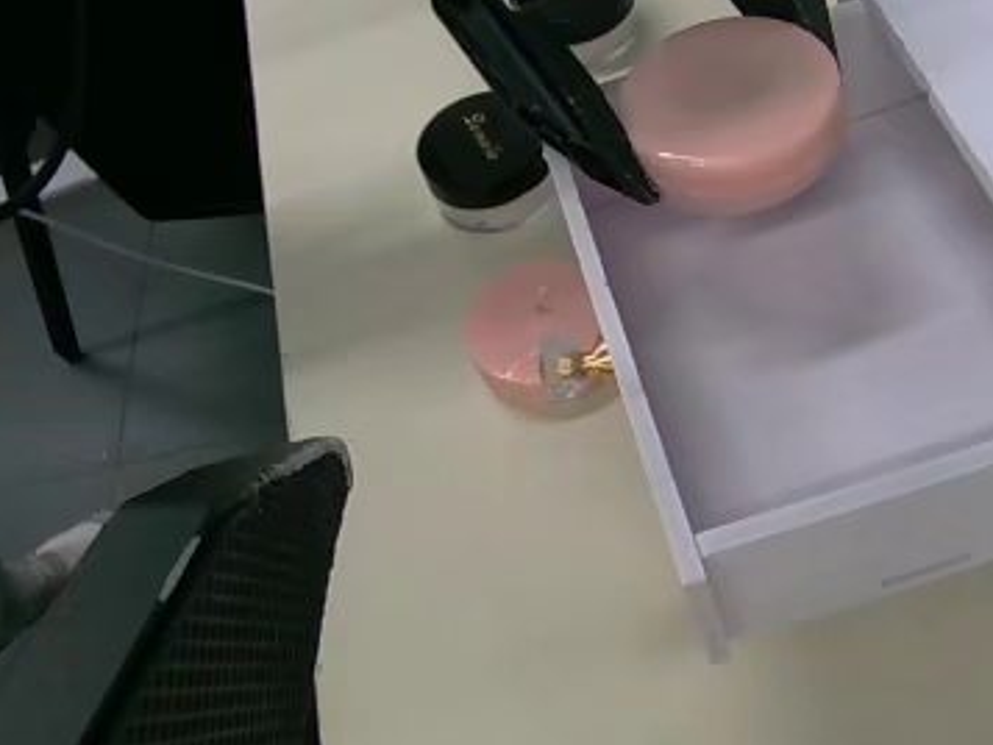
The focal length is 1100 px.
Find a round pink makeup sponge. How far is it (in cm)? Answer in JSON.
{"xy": [735, 118], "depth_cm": 25.3}
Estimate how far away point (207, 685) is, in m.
0.068
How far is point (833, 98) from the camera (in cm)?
25.1
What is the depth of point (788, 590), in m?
0.227
